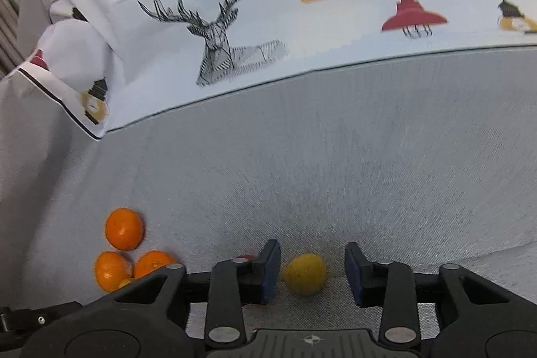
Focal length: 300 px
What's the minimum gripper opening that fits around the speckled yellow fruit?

~3 centimeters

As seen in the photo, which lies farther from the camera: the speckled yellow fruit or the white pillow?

the white pillow

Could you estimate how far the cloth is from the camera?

~21 centimeters

